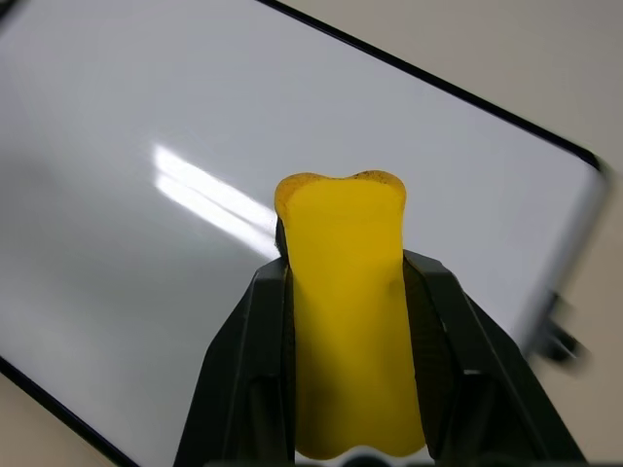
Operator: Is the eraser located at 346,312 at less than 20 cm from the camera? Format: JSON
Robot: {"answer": true}
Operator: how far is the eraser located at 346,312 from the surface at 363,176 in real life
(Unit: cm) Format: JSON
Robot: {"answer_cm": 3.6}
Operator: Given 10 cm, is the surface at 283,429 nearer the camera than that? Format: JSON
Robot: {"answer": true}
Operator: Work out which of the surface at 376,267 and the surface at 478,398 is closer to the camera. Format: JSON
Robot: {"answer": "surface at 478,398"}
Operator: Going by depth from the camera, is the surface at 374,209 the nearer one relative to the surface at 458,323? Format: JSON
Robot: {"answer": false}
